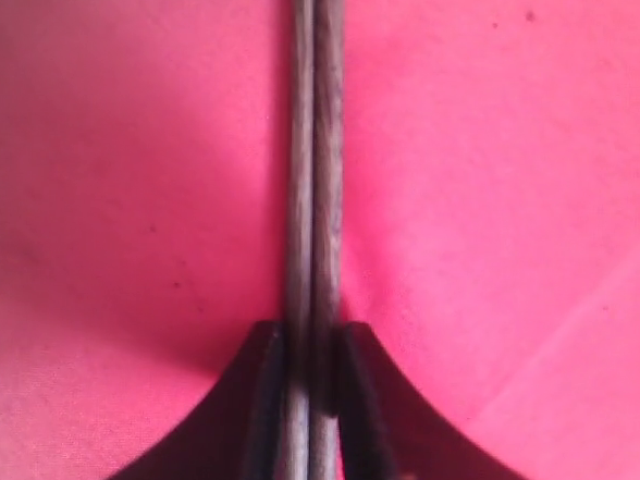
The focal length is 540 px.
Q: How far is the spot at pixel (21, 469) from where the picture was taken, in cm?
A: It's about 12.4 centimetres away.
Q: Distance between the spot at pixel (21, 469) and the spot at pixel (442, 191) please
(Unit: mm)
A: Approximately 114 millimetres.
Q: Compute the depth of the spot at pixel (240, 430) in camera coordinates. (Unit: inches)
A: Somewhere near 3.0 inches.
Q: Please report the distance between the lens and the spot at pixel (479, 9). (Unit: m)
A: Looks like 0.113 metres.
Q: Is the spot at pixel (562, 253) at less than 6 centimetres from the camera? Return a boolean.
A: false
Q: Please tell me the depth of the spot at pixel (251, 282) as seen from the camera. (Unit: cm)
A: Its depth is about 12.0 centimetres.
